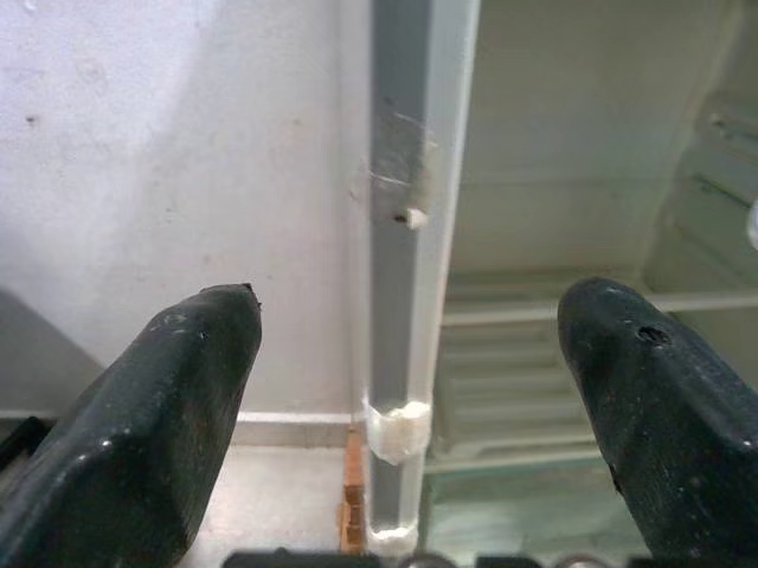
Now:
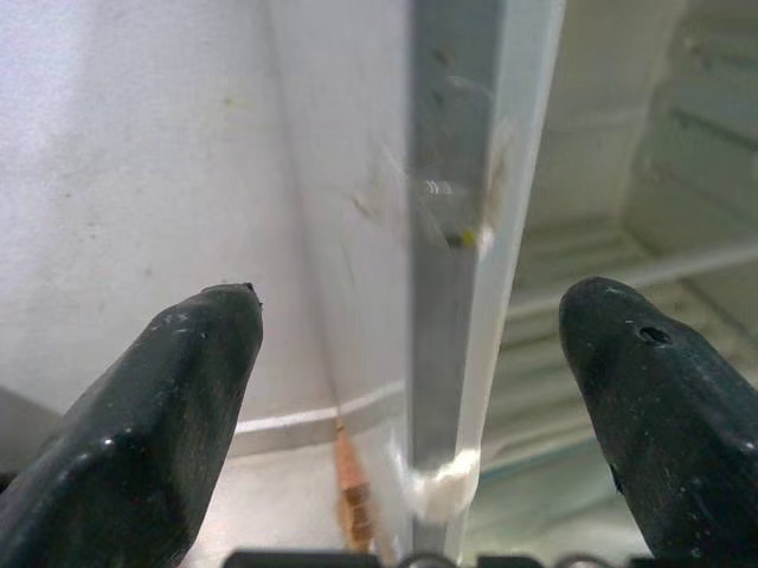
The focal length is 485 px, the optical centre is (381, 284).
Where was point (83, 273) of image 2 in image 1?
[154, 252]
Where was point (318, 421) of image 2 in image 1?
[333, 424]
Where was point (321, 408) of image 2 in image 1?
[338, 413]
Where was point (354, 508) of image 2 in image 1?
[351, 507]
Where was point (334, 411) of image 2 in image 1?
[349, 417]
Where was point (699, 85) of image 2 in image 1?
[719, 156]
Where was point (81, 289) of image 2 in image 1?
[150, 265]
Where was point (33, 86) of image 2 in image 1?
[147, 94]
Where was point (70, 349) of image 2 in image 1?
[131, 317]
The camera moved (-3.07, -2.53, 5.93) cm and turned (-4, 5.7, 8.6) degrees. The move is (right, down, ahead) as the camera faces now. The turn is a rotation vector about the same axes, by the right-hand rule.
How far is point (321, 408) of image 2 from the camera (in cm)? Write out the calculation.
In image 1: (338, 413)
Lens distortion: small
Corrected for the turn = (338, 413) rotated by (4, -5.7, -8.6) degrees = (307, 387)
Parallax in y = 387 - 408 = -21 px
Pixels from centre = 387 - 284 = 103 px
Depth = (focal length * move down - pixels from centre * move ahead) / parallax = (485 * (-2.53) - 103 * 5.93) / (-21) = (-1227.05 - 610.79) / (-21) = -1837.84 / (-21) = 87.5 cm
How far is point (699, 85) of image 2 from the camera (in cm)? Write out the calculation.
In image 1: (719, 156)
Lens distortion: small
Corrected for the turn = (719, 156) rotated by (4, -5.7, -8.6) degrees = (635, 84)
Parallax in x = 635 - 699 = -64 px
Pixels from centre = 635 - 381 = 254 px
Depth = (focal length * move right - pixels from centre * move ahead) / parallax = (485 * (-3.07) - 254 * 5.93) / (-64) = (-1488.95 - 1506.22) / (-64) = -2995.17 / (-64) = 46.8 cm
